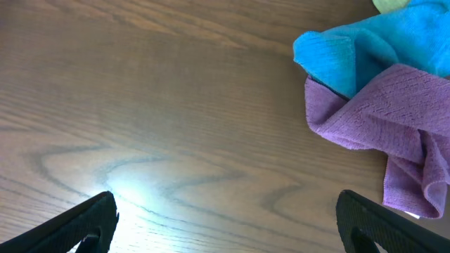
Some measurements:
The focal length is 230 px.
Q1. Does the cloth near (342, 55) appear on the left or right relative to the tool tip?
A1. Hmm, right.

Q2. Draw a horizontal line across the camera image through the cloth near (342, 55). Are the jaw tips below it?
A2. Yes.

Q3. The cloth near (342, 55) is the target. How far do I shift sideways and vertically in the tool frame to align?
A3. Shift 5.8 inches right and 1.3 inches up.

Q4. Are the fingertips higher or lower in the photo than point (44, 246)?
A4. In the photo, the fingertips appear higher than point (44, 246).

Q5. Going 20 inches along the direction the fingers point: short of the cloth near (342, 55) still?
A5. No.

